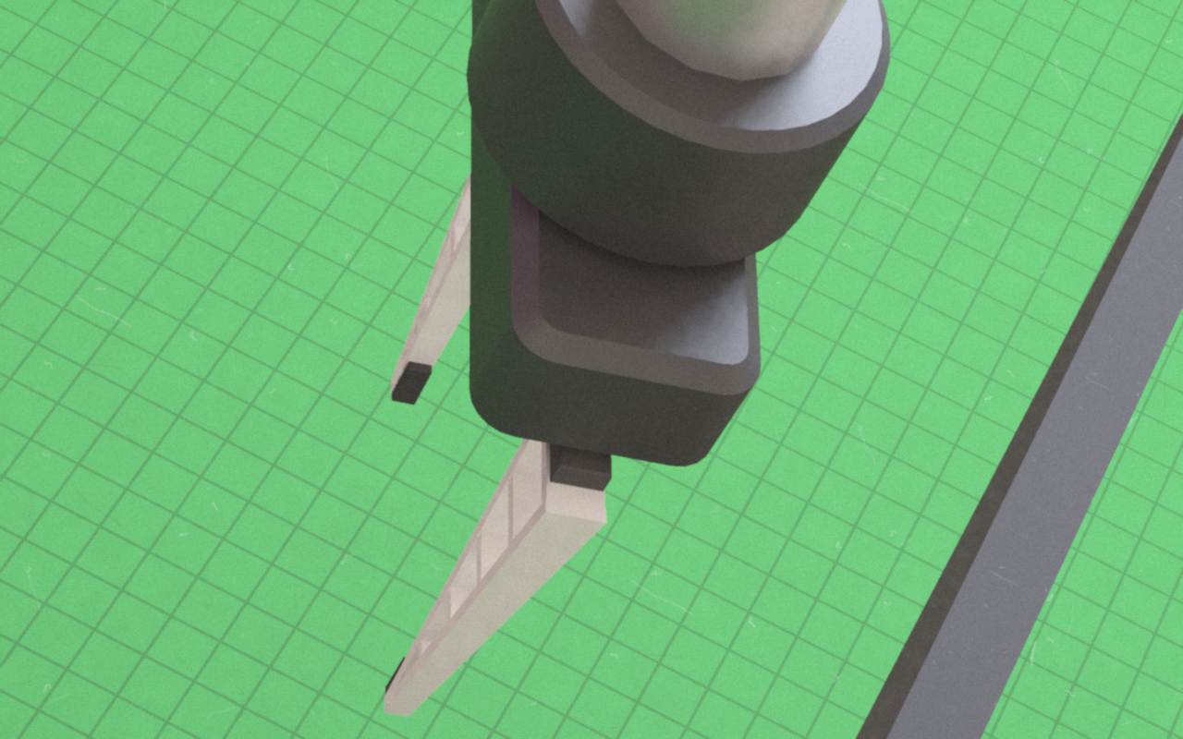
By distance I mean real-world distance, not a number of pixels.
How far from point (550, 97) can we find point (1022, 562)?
0.934 ft

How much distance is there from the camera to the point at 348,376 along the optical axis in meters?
1.979

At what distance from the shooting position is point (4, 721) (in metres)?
1.802

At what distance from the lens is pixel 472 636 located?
0.784m

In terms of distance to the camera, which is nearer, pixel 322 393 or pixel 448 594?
pixel 448 594

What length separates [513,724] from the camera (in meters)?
1.868

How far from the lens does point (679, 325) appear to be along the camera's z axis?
2.323 ft

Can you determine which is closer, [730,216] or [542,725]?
[730,216]

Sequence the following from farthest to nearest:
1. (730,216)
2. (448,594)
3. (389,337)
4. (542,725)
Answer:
(389,337)
(542,725)
(448,594)
(730,216)

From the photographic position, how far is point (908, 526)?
6.569ft

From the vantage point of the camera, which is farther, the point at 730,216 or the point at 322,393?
the point at 322,393

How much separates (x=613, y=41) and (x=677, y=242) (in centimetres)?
4.3

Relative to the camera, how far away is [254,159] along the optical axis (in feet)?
6.747

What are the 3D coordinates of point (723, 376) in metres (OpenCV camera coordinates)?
(0.025, 0.001, 0.707)

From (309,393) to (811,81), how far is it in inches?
50.61

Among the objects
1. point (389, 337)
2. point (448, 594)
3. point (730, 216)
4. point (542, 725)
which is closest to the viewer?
point (730, 216)

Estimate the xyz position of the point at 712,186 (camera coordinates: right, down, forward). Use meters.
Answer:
(0.022, -0.034, 0.692)

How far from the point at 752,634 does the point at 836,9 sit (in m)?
1.264

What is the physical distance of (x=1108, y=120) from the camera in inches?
87.67

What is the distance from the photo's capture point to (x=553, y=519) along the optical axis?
0.727 m

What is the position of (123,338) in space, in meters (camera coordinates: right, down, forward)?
(-0.243, -0.016, 1.960)

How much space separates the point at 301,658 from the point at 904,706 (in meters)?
0.992

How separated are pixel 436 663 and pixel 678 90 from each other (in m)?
0.170
